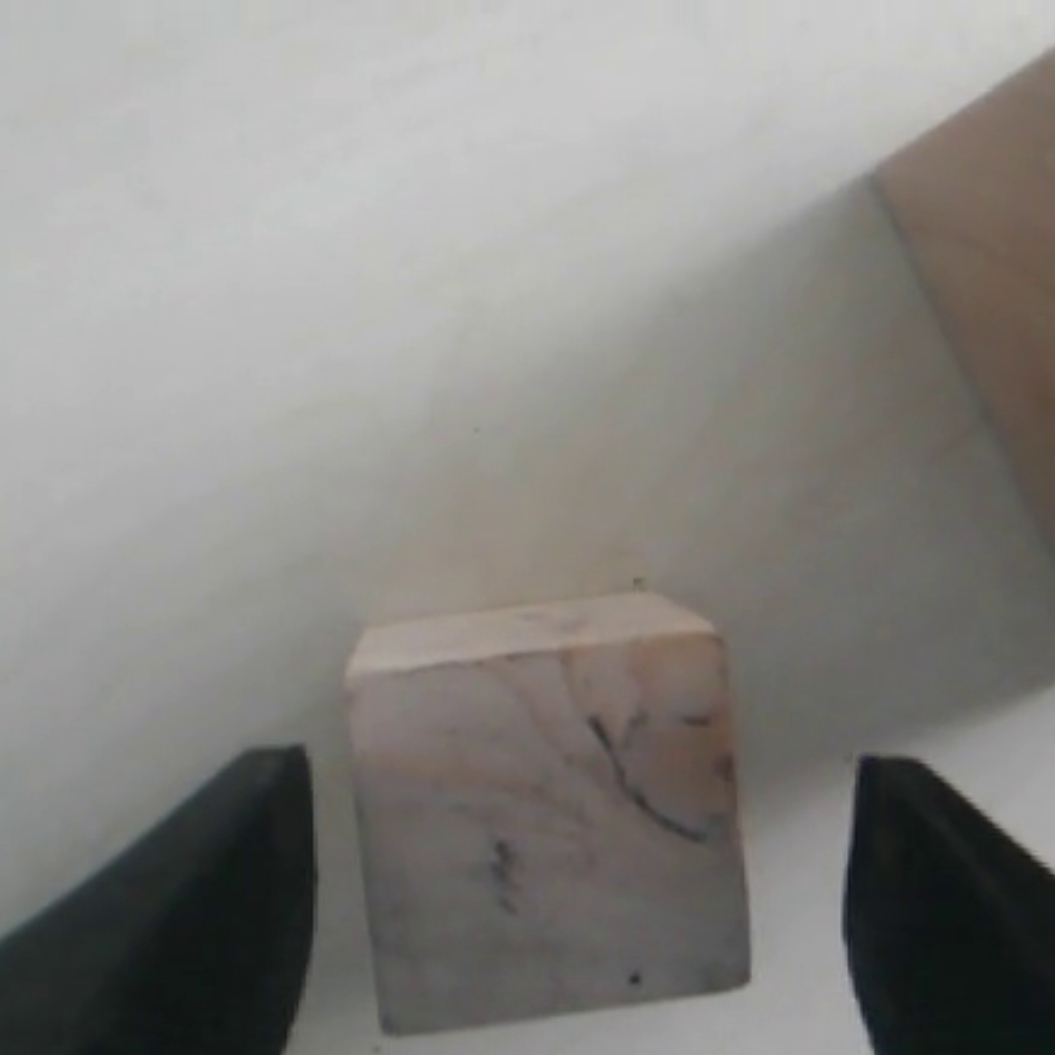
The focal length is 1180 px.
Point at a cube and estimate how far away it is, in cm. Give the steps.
Pixel: (547, 796)
Endpoints: (360, 833), (733, 788)
Apparent span = √((733 − 360)² + (833 − 788)²) = 376 px
Real span ≈ 3.9 cm
Depth = focal length × real span / apparent span = 1180 × 3.9 / 376 = 12.2 cm
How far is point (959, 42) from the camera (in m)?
0.167
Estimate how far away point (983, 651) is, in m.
0.171
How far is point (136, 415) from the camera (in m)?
0.154
